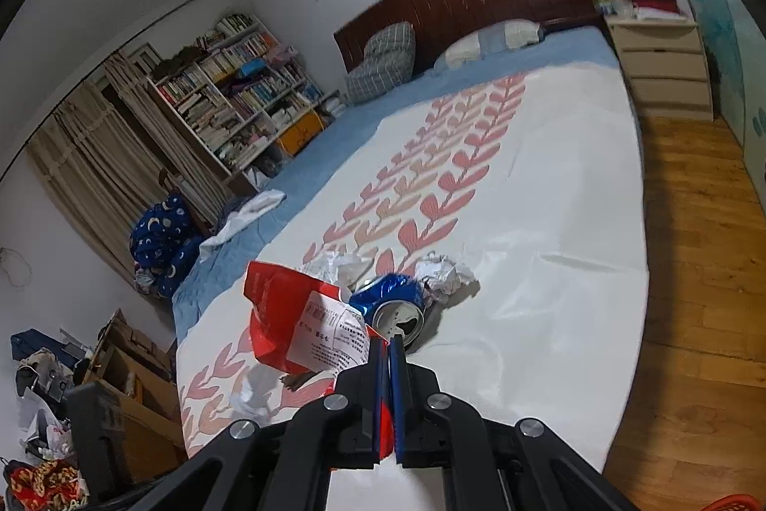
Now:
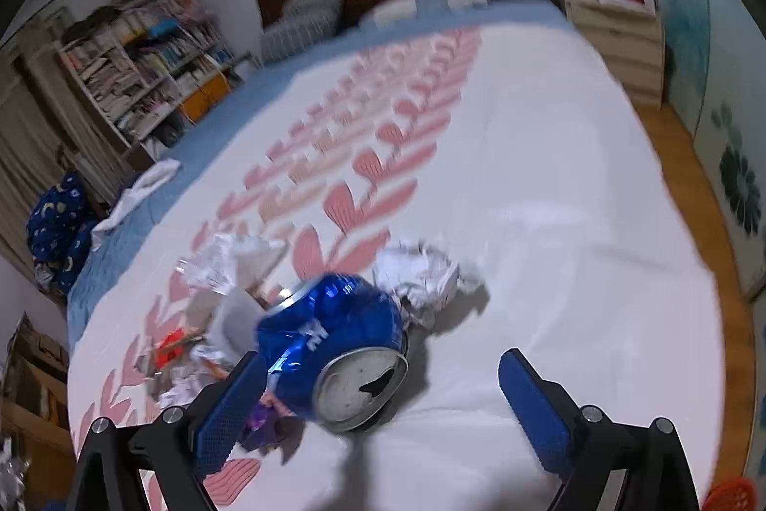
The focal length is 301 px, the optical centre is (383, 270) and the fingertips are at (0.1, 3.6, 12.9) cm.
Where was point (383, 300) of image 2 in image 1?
[413, 283]
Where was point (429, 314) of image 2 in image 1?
[443, 295]
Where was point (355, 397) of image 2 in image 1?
[393, 328]
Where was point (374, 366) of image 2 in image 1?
[404, 313]
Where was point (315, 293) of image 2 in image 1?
[383, 283]
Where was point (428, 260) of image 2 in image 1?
[442, 264]
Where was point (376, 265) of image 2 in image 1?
[416, 268]
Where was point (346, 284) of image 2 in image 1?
[401, 279]
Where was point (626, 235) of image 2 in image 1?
[584, 247]
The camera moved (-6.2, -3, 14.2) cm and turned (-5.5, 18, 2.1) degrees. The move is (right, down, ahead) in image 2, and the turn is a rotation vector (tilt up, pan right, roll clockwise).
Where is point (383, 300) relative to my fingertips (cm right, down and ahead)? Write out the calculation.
Same point in image 1: (413, 283)
Lens distortion: small
Without the rotation = (413, 283) rotated by (5.5, -18, -2.1) degrees = (317, 254)
Disparity in x = 317 − 383 = -66 px
Pixels from centre = 317 − 383 = -66 px
Depth = (focal length × move right − pixels from centre × move ahead) / disparity = (301 × (-6.2) − (-66) × 14.2) / (-66) = (-1866.2 − (-937.2)) / (-66) = -929 / (-66) = 14.1 cm
Right of the camera = (x − centre x) × depth / focal length = (383 − 383) × 14.1 / 301 = 0.0 cm
Down from the camera = (y − centre y) × depth / focal length = (300 − 270) × 14.1 / 301 = 1.4 cm
Offset = (right, down, depth) − fingertips = (0.0, 1.4, 14.1) − (0.1, 3.6, 12.9) = (-0.1, -2.2, 1.2) cm
Would closing now pinch that exact spot? no
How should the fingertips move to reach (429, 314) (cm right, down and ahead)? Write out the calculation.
Same point in image 1: (443, 295)
Lens distortion: small
Without the rotation = (443, 295) rotated by (5.5, -18, -2.1) degrees = (348, 265)
Disparity in x = 348 − 429 = -81 px
Pixels from centre = 348 − 383 = -35 px
Depth = (focal length × move right − pixels from centre × move ahead) / disparity = (301 × (-6.2) − (-35) × 14.2) / (-81) = (-1866.2 − (-497)) / (-81) = -1369.2 / (-81) = 16.9 cm
Right of the camera = (x − centre x) × depth / focal length = (429 − 383) × 16.9 / 301 = 2.6 cm
Down from the camera = (y − centre y) × depth / focal length = (314 − 270) × 16.9 / 301 = 2.5 cm
Offset = (right, down, depth) − fingertips = (2.6, 2.5, 16.9) − (0.1, 3.6, 12.9) = (2.5, -1.1, 4.0) cm
Would closing now pinch that exact spot? no
